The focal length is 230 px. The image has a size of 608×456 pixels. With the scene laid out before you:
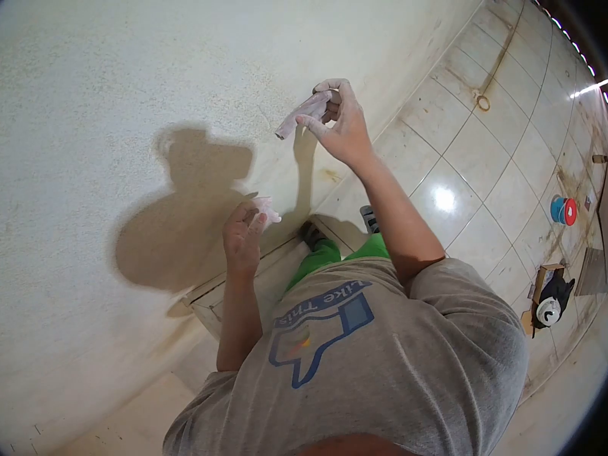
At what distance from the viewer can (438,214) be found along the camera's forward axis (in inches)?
47.64

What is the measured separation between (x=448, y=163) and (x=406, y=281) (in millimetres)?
1103

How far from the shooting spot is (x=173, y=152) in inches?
7.67

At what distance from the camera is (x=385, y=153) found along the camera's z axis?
122.1 centimetres

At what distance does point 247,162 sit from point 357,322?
0.280 meters

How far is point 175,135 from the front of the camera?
0.182 metres

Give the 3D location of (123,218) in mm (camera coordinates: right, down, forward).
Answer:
(-184, -9, 188)

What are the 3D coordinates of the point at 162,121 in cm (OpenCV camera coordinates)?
(-11.8, -9.1, 15.5)

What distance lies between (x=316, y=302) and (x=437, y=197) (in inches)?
45.25

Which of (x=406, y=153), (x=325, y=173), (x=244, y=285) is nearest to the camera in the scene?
(x=244, y=285)

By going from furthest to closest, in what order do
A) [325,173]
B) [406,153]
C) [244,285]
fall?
[406,153], [325,173], [244,285]

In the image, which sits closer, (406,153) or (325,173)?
(325,173)

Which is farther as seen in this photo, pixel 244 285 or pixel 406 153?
pixel 406 153

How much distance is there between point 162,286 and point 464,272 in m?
0.538

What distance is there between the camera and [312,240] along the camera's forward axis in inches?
54.35

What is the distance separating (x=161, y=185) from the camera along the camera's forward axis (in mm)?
212

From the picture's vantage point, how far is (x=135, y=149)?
150mm

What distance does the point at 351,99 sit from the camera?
288 mm

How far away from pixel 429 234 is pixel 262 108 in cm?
32.4

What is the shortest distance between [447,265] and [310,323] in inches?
9.56

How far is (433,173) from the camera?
1.182 metres

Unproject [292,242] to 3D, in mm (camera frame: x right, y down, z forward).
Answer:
(-65, 84, 1315)
